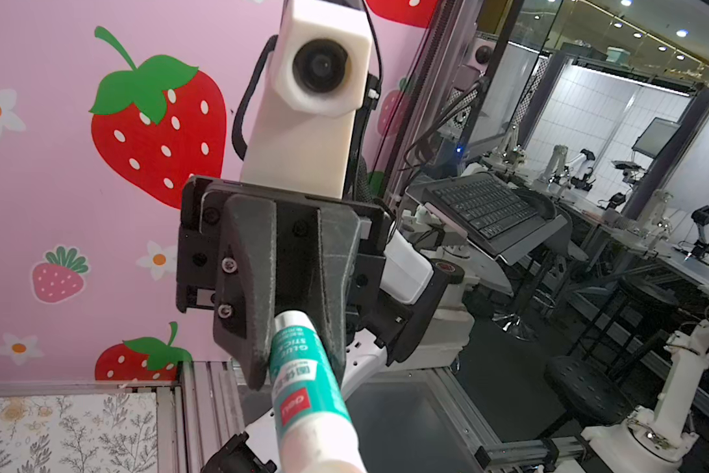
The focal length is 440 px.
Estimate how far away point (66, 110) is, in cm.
51.3
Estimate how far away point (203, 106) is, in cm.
55.7
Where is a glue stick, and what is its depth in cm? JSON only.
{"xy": [319, 444], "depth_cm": 9.8}
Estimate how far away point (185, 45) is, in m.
0.516
